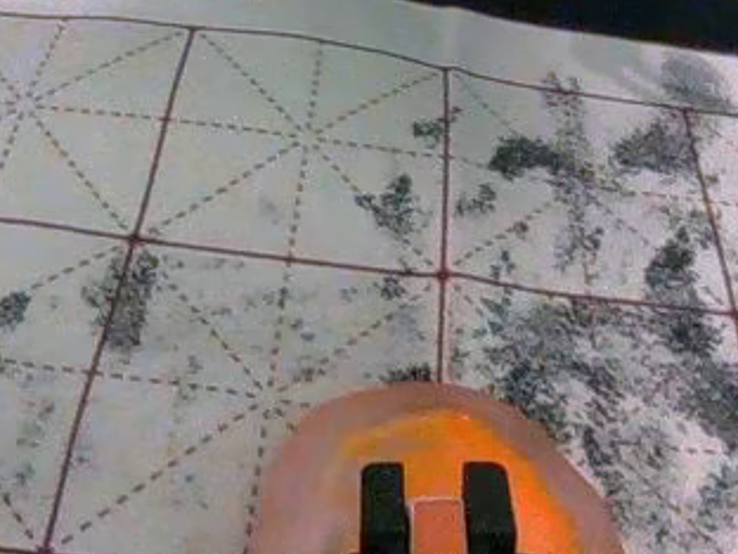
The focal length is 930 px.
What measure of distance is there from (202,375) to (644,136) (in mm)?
193

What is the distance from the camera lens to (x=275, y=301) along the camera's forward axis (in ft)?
0.949

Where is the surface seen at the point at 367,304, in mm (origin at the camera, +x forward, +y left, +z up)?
(293, 0, -8)

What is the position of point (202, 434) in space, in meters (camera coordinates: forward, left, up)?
(0.260, 0.045, -0.043)

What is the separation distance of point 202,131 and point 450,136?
0.089 metres

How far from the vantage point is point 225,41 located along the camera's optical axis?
1.158 ft

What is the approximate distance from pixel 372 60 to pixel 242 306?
0.123 metres

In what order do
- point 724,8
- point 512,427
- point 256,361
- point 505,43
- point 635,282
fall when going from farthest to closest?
point 724,8 → point 505,43 → point 635,282 → point 256,361 → point 512,427

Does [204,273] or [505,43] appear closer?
[204,273]

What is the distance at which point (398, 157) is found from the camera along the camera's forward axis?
1.079 feet

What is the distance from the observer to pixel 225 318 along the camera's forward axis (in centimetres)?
28.3

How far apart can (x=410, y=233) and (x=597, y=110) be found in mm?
103

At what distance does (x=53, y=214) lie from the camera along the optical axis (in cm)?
29.7

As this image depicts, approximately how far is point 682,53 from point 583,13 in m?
0.046

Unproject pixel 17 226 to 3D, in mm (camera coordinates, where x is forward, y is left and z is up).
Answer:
(293, 110, 16)

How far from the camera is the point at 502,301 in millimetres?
299

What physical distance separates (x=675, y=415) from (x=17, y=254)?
0.206 meters

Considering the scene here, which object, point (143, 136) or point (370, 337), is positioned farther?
point (143, 136)

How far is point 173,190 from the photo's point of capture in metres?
0.309

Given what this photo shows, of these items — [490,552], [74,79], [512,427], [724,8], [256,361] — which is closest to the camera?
[490,552]

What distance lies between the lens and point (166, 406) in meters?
0.264

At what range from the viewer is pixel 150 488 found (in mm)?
250

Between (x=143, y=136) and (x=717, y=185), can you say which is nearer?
(x=143, y=136)
